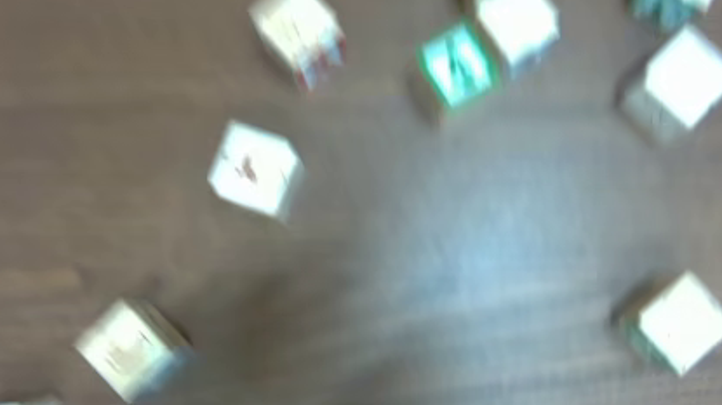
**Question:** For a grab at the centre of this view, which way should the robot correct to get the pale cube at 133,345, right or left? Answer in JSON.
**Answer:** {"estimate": "left"}

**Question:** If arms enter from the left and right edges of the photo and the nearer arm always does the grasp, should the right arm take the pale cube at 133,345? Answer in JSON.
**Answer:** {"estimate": "no"}

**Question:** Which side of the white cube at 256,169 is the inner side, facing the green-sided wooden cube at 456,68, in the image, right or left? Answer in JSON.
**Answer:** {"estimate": "right"}

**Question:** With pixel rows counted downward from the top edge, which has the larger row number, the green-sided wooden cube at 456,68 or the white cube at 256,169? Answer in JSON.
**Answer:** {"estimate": "the white cube"}

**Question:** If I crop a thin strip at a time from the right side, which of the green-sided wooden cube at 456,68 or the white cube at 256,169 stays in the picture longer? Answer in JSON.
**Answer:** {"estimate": "the white cube"}

